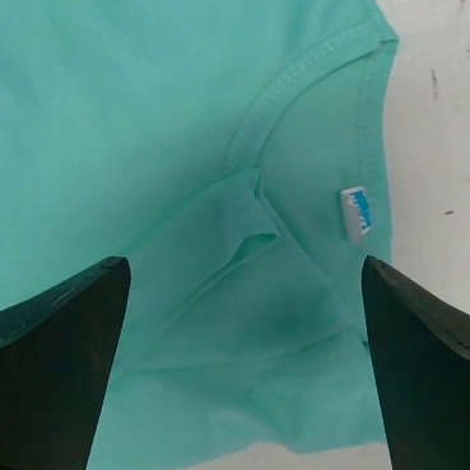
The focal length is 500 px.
Projected onto the approach axis, the distance from the fingertips to the teal t-shirt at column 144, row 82 comes to 12 cm.
